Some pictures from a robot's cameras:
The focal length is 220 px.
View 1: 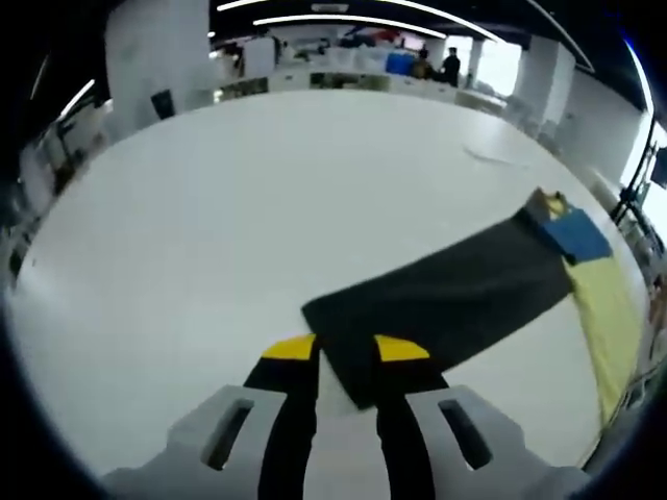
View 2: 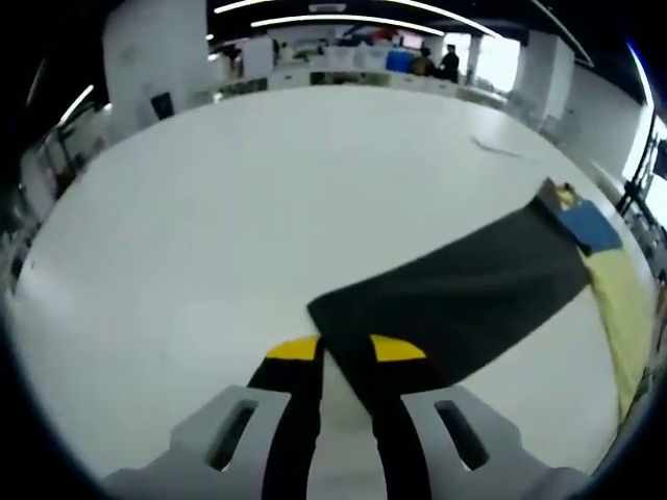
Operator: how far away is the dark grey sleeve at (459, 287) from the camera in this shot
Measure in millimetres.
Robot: Depth: 141 millimetres.
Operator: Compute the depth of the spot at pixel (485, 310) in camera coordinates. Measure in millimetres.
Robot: The spot at pixel (485, 310) sits about 128 millimetres away.
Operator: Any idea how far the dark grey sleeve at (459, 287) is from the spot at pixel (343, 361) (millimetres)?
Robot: Around 94 millimetres, point to point.
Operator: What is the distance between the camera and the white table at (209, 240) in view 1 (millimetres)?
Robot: I'd say 198 millimetres.
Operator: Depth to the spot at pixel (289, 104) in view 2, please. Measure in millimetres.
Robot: About 484 millimetres.
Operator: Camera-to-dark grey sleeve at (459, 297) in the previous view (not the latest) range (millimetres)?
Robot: 166 millimetres from the camera.
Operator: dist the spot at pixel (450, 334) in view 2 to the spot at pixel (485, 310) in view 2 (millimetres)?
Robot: Around 32 millimetres.
